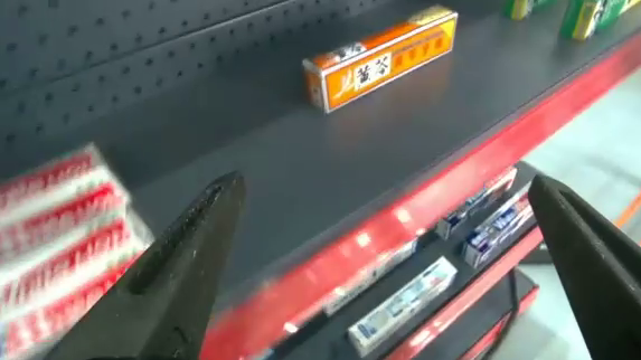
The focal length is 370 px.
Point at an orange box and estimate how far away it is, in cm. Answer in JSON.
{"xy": [359, 67], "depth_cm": 35.5}
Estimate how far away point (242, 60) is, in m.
0.43
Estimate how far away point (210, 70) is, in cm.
42.0
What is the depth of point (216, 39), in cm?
42.8
